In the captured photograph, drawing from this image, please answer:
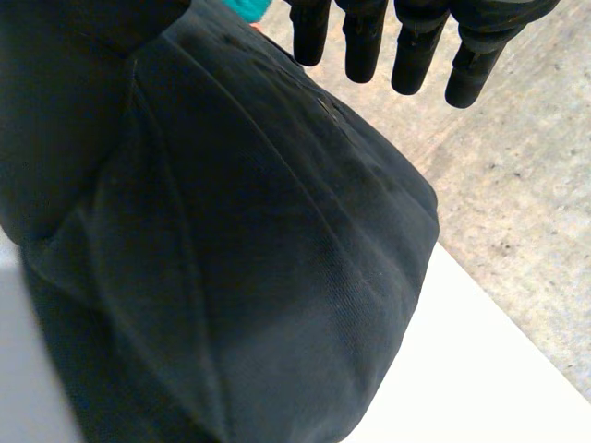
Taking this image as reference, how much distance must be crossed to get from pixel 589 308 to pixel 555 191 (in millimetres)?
181

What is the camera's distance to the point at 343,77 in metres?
0.743

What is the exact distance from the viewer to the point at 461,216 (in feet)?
2.061

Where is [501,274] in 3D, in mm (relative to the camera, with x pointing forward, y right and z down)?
(595, 345, 92)

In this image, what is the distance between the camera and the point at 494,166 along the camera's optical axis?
0.603m

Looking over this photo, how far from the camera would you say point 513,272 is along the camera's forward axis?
1.925ft

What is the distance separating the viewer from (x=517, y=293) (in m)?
0.583

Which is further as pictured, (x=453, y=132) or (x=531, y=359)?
(x=453, y=132)

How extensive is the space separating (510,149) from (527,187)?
6.8 centimetres

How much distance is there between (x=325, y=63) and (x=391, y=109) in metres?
0.182

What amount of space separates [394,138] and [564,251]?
1.086ft

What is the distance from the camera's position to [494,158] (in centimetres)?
60.4

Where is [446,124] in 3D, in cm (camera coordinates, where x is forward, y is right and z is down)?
(64.3, 27.4, -16.8)

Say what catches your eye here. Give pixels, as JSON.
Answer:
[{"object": "navy cloth", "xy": [258, 267]}]

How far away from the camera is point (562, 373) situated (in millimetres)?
550

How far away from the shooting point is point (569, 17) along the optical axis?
21.88 inches

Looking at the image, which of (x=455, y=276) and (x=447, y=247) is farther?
(x=447, y=247)
